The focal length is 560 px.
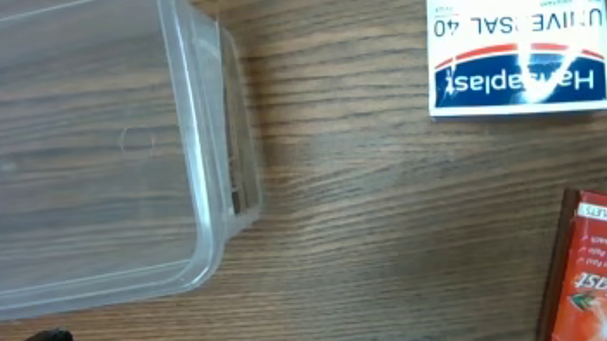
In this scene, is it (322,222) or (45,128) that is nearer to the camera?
(322,222)

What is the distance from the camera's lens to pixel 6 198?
1.124 feet

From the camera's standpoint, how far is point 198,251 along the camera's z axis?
0.677 ft

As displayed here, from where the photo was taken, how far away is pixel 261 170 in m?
0.308

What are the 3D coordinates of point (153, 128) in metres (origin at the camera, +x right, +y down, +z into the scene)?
(-0.084, -0.024, 0.320)

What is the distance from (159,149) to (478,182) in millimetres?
174

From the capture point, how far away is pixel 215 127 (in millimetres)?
228

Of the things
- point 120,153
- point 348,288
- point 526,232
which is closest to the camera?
point 526,232

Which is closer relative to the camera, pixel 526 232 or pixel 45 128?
pixel 526 232

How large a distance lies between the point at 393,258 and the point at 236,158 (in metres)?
0.100

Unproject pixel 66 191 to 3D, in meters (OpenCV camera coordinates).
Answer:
(-0.137, 0.012, 0.334)

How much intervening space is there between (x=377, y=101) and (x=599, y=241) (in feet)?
0.410

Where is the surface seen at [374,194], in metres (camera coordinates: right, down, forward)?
(0.038, 0.013, 0.295)

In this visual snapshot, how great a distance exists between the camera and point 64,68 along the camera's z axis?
1.081ft

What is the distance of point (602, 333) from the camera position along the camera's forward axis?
24.4cm

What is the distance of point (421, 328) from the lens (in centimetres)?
29.3

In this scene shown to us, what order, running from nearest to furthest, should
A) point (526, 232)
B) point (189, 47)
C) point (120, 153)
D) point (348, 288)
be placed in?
point (189, 47) < point (526, 232) < point (348, 288) < point (120, 153)

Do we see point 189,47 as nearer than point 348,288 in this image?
Yes

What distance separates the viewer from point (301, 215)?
11.97 inches

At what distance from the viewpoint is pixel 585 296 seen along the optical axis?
24.4 cm

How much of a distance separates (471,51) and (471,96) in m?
0.020

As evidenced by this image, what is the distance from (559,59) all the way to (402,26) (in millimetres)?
83

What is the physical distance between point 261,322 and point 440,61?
0.170m
